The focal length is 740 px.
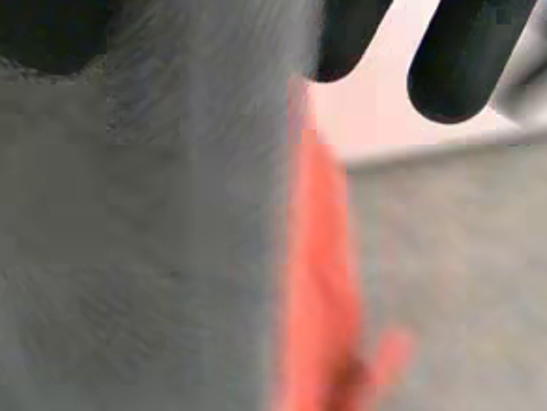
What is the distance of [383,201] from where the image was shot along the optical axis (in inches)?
34.40

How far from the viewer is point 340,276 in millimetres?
721

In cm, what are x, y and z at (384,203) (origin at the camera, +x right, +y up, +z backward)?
(12.7, 0.4, -87.1)

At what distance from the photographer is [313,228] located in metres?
0.71

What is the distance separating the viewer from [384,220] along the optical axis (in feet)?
2.81

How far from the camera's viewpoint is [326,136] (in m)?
0.87

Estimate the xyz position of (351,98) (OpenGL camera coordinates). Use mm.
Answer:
(87, 121, -833)

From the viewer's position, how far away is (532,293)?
0.75 metres

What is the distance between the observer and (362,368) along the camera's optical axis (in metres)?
0.67

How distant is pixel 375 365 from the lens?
2.229 feet

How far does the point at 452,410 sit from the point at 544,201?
248 millimetres

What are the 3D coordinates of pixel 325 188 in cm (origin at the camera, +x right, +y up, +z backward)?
(5.3, 1.9, -78.5)

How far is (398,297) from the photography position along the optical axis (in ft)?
2.60
